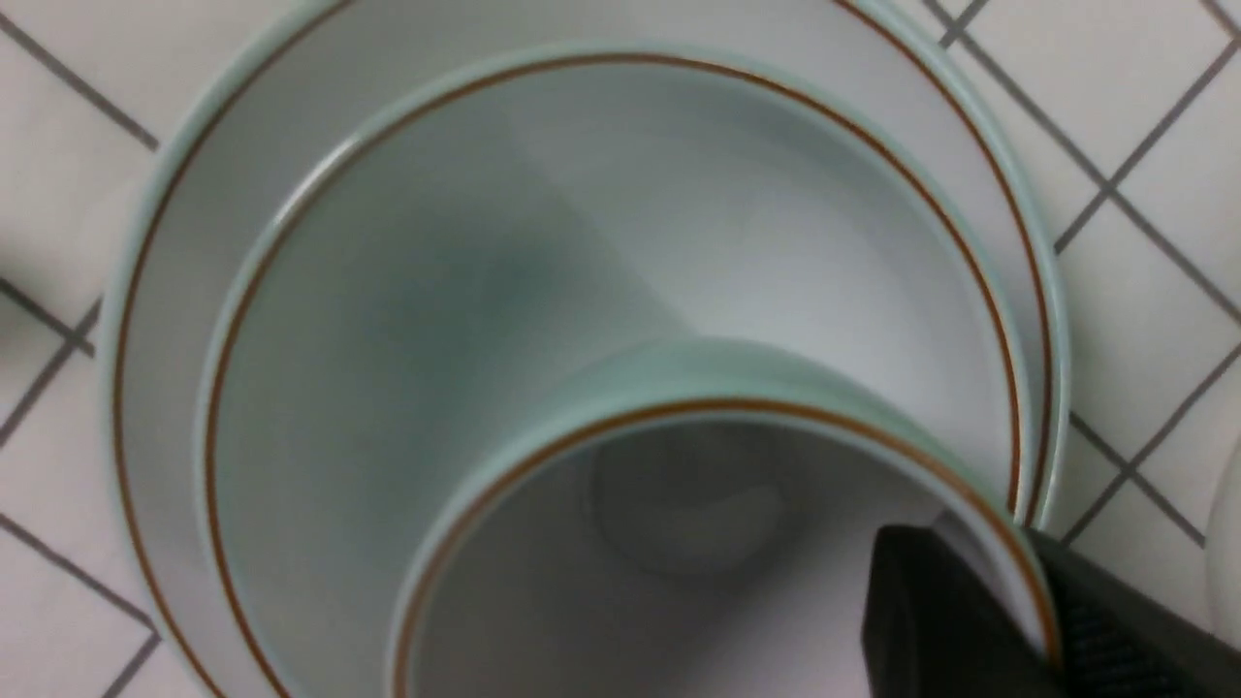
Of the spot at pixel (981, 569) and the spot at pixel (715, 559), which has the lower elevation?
The spot at pixel (715, 559) is lower.
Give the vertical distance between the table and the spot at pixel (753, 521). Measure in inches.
It's 0.9 inches up.
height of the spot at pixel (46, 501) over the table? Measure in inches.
It's 0.0 inches up.
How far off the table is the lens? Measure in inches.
The camera is at 7.1 inches.
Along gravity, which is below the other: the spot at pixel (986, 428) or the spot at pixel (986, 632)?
The spot at pixel (986, 428) is lower.
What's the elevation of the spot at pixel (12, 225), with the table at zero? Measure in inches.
Its height is 0.0 inches.
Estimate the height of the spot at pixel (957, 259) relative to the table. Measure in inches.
Its height is 0.6 inches.
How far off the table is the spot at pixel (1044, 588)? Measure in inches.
It's 3.8 inches up.
